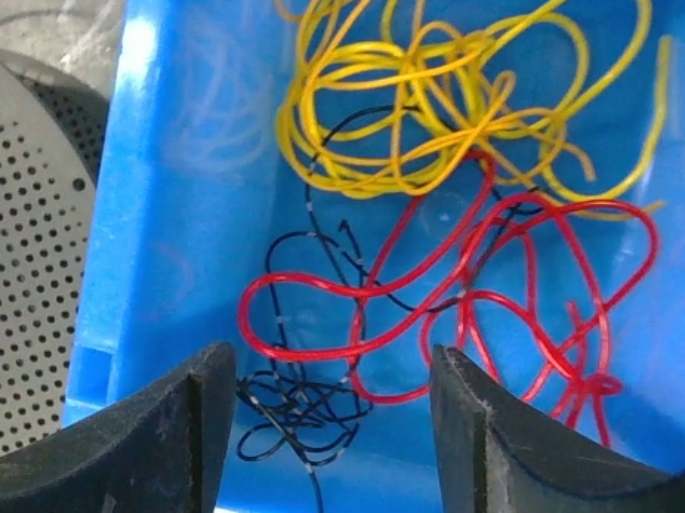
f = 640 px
How far away does pixel (203,265) sit from the point where this was shot?
A: 17 cm
B: 12 cm
A: 17 cm
Compute the depth of pixel (85,460) in camera coordinates.
A: 8 cm
B: 4 cm
A: 8 cm
is pixel (403,348) closer than 30 cm to the camera
A: Yes
B: No
A: Yes
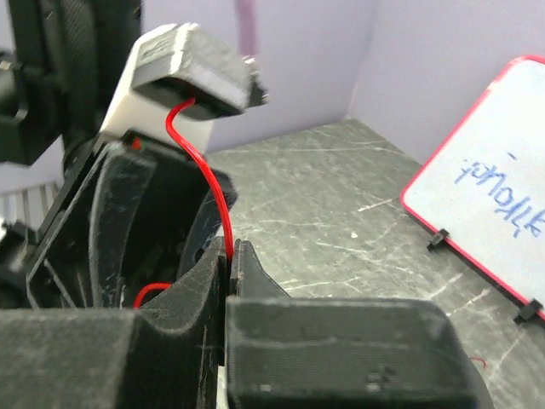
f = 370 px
How far away does pixel (68,364) sit from the point where this was shot?
A: 5 cm
B: 3 cm
C: 10 cm
B: 3 cm
Compute the depth of pixel (277,234) in camera coordinates.
A: 128 cm
B: 30 cm
C: 62 cm
C: 62 cm
is pixel (391,46) closer than 180 cm to the camera
A: No
B: Yes
B: Yes
